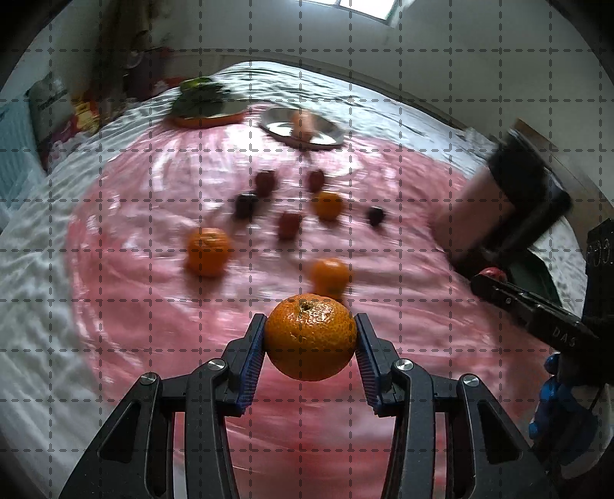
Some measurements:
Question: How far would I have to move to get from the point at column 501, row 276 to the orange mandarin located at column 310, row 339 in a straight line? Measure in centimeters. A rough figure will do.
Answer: 18

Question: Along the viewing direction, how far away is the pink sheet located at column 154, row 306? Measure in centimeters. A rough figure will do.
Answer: 16

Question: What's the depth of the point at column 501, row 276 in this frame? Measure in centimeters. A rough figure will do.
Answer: 16

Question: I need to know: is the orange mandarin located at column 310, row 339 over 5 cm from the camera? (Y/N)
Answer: Y

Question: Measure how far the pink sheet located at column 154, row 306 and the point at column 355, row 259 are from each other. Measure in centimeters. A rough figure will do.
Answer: 20

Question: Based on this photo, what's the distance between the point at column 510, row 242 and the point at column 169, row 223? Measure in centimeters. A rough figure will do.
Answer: 38

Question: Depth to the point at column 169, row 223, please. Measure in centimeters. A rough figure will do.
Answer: 21

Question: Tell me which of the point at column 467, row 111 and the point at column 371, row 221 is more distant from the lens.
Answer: point at column 467, row 111

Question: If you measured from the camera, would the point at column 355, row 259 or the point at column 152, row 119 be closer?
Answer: point at column 355, row 259

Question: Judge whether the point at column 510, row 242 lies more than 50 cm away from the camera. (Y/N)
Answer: N

